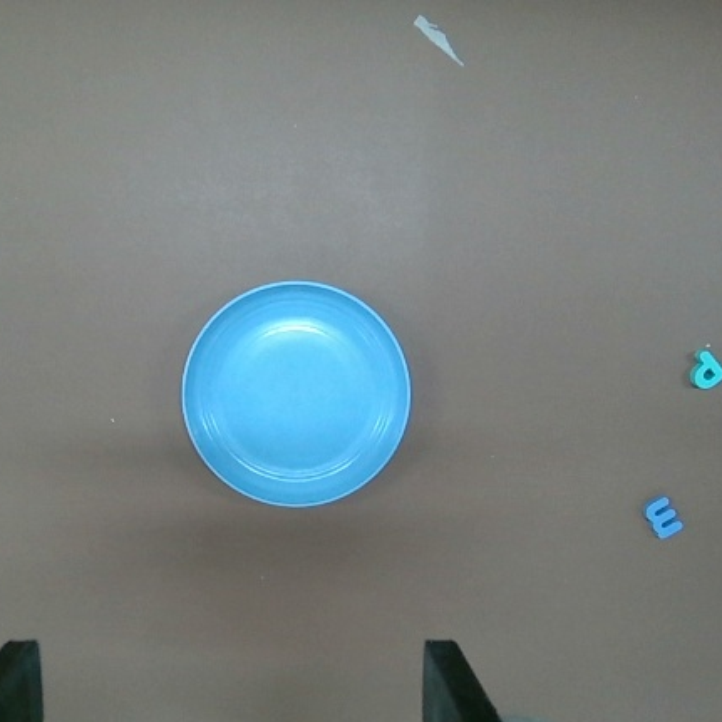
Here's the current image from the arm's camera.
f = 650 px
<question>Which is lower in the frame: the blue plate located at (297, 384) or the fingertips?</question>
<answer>The fingertips.</answer>
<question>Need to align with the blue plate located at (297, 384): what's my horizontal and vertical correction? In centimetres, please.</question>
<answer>Right by 2.9 cm, then up by 4.8 cm.</answer>
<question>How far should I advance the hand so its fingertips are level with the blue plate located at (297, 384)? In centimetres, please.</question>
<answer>41.8 cm.</answer>
